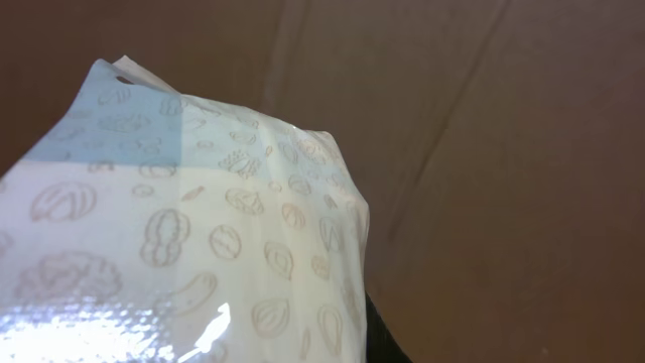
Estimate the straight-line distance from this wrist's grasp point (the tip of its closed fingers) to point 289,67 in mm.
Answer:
193

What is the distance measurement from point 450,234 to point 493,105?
0.113 meters

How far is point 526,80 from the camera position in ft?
0.788

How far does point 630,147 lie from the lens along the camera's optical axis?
0.835 ft

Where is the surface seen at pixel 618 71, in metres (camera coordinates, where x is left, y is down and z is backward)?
(-0.217, -0.079, -0.236)

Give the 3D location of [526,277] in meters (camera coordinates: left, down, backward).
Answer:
(-0.191, 0.090, -0.299)

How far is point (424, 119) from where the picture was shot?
0.254 meters

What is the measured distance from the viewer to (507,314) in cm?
31.4

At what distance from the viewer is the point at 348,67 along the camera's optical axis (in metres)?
0.243

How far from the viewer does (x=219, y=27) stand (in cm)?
23.8

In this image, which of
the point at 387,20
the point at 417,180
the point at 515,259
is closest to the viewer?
the point at 387,20

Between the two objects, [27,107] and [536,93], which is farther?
[27,107]

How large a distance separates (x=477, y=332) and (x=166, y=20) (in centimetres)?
39.0

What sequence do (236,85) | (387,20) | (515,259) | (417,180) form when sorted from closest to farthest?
(387,20) < (236,85) < (417,180) < (515,259)

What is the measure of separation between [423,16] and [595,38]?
12.2 centimetres

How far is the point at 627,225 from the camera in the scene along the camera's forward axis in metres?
0.277

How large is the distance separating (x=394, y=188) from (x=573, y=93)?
15.0cm

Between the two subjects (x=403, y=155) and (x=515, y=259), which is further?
(x=515, y=259)

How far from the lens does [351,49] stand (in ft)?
0.783

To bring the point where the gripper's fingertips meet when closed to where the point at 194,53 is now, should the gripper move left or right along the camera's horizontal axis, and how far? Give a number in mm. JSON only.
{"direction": "left", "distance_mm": 94}

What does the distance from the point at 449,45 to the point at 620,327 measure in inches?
12.56

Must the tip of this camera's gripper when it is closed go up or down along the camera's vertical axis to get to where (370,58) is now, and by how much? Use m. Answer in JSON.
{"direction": "up", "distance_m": 0.124}

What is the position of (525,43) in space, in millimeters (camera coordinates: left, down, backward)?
(-148, -98, -232)

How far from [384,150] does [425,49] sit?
8.0 centimetres

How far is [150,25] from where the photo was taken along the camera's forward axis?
0.784 feet

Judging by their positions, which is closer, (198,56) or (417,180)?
(198,56)

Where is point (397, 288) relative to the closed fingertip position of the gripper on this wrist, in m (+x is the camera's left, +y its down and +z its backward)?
(-0.074, 0.068, -0.215)
